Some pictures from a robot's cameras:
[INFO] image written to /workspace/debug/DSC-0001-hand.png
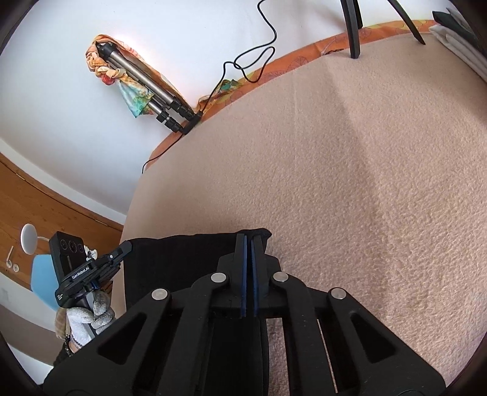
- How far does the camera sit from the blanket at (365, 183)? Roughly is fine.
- 11 cm from the camera.
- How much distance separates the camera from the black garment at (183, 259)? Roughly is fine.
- It's about 19 cm away.
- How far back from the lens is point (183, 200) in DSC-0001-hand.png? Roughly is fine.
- Roughly 27 cm.
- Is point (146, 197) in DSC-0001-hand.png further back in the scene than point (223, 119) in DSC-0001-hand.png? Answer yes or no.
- yes
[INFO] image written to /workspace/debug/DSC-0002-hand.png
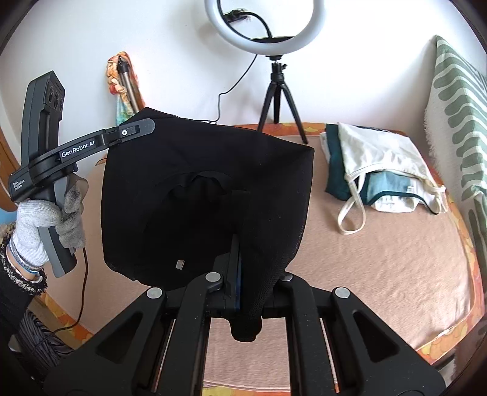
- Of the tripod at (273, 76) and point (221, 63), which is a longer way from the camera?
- Point (221, 63), I'd say.
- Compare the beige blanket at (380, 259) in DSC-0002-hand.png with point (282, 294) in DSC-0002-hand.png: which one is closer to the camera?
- Point (282, 294) in DSC-0002-hand.png is closest.
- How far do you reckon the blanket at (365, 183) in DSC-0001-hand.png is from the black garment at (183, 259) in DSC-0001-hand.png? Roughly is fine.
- The distance is about 19 cm.
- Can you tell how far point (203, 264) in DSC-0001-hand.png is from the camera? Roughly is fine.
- It's about 18 cm away.
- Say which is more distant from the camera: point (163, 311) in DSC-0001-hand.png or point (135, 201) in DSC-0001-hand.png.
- It's point (135, 201) in DSC-0001-hand.png.
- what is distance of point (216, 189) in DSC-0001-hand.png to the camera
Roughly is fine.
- Looks like 22 cm.
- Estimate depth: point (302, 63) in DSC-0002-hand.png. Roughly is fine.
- Looks like 39 cm.
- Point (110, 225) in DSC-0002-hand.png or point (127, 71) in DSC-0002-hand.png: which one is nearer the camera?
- Point (110, 225) in DSC-0002-hand.png sits closer.
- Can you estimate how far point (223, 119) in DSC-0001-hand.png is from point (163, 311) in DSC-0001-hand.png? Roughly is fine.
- I'd say 30 cm.
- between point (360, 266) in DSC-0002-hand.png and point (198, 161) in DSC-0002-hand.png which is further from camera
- point (360, 266) in DSC-0002-hand.png
